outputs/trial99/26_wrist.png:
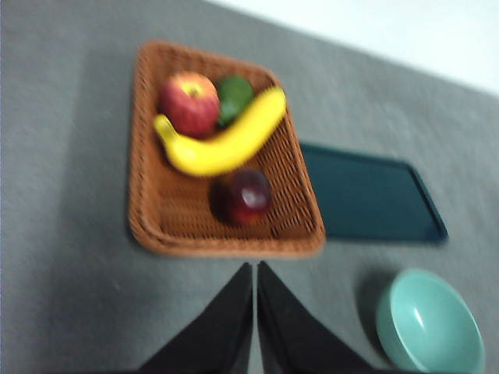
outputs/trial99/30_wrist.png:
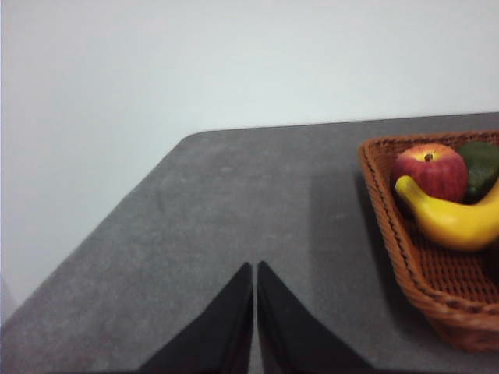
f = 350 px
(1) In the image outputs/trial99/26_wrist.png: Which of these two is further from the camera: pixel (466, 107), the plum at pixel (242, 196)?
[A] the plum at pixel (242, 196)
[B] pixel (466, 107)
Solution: [B] pixel (466, 107)
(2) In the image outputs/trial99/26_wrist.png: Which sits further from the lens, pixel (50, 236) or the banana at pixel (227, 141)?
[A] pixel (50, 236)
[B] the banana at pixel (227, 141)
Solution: [B] the banana at pixel (227, 141)
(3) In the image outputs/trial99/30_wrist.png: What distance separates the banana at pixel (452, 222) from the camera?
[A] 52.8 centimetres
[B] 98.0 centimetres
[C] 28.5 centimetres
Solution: [C] 28.5 centimetres
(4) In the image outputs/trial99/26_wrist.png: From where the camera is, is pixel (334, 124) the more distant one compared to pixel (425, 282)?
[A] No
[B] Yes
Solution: [B] Yes
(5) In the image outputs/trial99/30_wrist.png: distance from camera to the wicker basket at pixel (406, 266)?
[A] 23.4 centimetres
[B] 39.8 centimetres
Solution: [A] 23.4 centimetres
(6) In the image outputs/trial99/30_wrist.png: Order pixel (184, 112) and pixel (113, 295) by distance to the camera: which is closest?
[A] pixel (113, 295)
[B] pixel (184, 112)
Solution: [A] pixel (113, 295)
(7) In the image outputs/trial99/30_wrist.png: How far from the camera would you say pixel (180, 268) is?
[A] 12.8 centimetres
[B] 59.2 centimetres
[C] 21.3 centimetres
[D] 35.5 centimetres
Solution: [D] 35.5 centimetres
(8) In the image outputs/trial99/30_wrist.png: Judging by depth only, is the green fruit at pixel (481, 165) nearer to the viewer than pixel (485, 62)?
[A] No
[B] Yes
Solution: [B] Yes
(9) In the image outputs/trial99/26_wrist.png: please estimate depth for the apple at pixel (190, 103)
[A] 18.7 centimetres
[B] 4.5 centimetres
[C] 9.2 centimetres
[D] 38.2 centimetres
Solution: [D] 38.2 centimetres
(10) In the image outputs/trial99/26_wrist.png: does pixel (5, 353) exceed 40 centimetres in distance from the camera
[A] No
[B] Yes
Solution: [A] No
